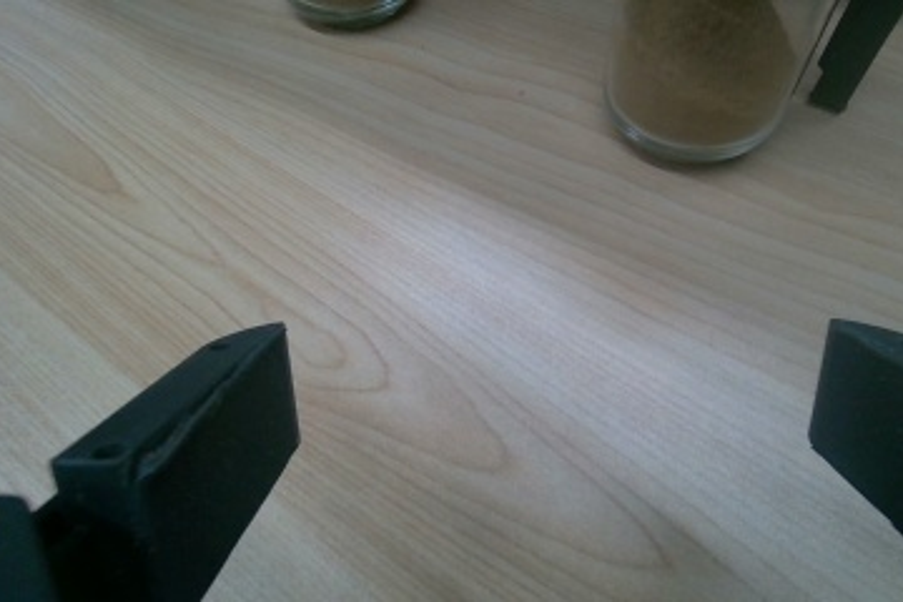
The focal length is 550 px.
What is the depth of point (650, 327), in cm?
17.9
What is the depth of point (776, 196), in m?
0.21
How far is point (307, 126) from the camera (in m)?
0.24
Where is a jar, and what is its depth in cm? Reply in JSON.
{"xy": [711, 56], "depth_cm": 18.5}
